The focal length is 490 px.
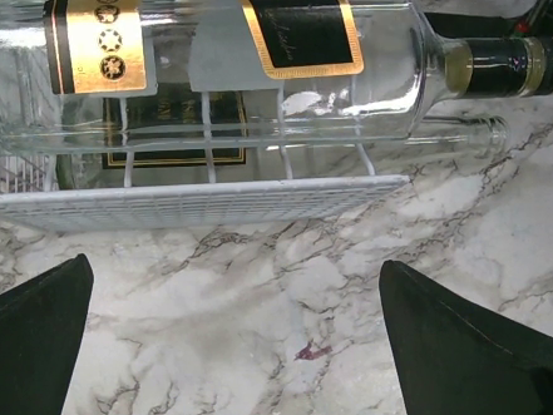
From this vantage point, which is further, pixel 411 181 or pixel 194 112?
pixel 411 181

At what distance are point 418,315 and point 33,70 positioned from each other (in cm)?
16.7

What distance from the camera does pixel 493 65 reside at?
234mm

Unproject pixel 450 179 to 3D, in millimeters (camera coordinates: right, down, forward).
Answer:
(139, -22, 397)

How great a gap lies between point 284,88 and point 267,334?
0.21 metres

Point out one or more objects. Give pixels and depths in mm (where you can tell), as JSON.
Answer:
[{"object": "clear wine bottle", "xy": [216, 72]}, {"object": "small red stain", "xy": [310, 350], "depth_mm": 361}]

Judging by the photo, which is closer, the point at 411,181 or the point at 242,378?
the point at 242,378

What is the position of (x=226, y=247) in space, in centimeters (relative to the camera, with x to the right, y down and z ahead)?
(-3.7, 3.0, 36.2)

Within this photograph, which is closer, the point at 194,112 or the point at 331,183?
the point at 194,112

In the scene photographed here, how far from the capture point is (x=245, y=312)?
0.36 meters

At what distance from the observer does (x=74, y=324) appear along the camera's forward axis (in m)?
0.13

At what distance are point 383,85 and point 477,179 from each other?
226 mm

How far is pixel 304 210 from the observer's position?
0.31 m

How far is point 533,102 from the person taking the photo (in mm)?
418

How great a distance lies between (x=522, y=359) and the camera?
76 millimetres

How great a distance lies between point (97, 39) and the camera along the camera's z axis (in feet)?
0.62

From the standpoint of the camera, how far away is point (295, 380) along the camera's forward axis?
14.01 inches

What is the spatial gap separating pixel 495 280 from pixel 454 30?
0.642 ft
